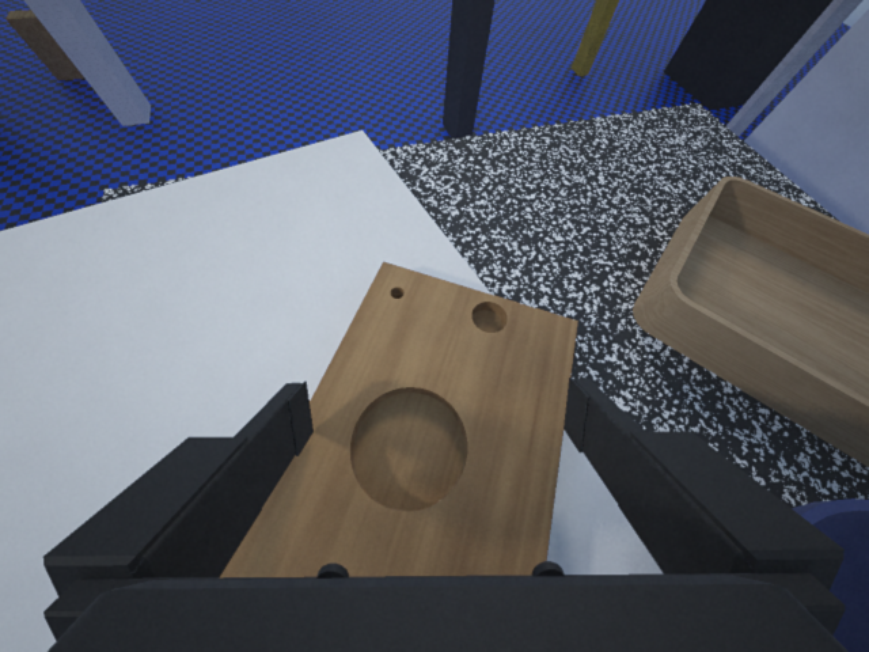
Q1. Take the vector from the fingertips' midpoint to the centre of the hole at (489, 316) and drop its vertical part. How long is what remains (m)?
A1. about 0.059m

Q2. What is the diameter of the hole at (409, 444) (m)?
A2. about 0.051m

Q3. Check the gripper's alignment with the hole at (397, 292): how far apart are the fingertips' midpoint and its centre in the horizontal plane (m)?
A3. about 0.068m

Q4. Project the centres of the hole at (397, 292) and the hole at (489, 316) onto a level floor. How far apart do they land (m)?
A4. about 0.052m

